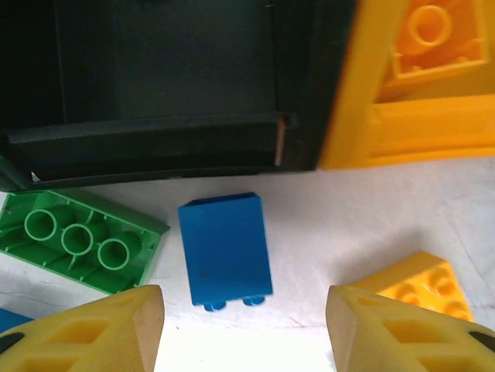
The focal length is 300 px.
> Is it the blue lego @ (222, 228) or the black container @ (122, 91) that is farther from the gripper's fingertips?
The black container.
> Toward the blue lego @ (222, 228): must the green lego @ (88, 239) shift left or right in the frame?
Right.
> Moving forward 20 mm, would the gripper's fingertips go farther than the green lego @ (88, 239)? True or false?
False.
> can you tell me if the green lego @ (88, 239) is down or up from the black container @ (122, 91) in the picture?
Down.
